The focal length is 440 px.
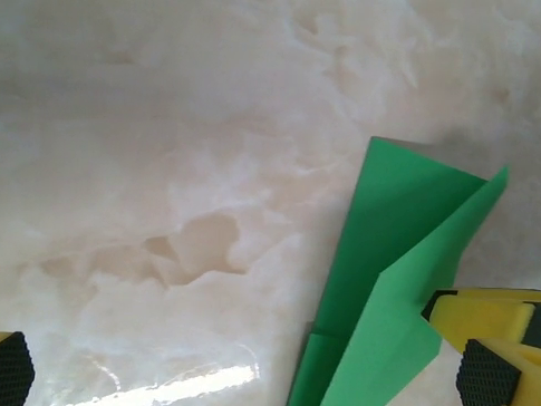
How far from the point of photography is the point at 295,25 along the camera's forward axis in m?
0.191

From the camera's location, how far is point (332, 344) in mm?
213

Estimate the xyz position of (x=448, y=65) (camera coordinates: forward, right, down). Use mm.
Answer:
(250, 99, -77)

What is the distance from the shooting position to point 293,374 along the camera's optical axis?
0.207 meters

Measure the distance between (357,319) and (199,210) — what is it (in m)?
0.102

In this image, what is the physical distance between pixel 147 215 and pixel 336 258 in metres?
0.096

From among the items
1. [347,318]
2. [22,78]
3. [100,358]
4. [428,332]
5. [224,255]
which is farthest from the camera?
[428,332]

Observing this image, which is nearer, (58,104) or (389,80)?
(58,104)

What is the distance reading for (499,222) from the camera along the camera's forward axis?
0.947ft

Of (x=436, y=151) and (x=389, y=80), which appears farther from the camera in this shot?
(x=436, y=151)

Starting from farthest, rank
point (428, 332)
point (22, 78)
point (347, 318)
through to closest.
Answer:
point (428, 332), point (347, 318), point (22, 78)

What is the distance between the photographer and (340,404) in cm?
20.7

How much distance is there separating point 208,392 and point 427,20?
21.5 cm

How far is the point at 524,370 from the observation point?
7.8cm

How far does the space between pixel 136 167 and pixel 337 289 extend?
0.113 metres

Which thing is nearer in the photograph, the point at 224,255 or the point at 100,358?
the point at 100,358

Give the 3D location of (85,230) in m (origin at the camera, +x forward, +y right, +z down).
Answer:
(0.150, -0.065, 0.010)

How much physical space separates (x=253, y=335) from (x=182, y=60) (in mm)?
118

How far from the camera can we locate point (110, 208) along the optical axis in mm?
154

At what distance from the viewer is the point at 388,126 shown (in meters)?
0.227

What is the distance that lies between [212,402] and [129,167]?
10.4 centimetres

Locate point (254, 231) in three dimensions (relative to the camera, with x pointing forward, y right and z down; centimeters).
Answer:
(18.9, -0.7, 1.2)

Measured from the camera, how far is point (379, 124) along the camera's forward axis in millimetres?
224
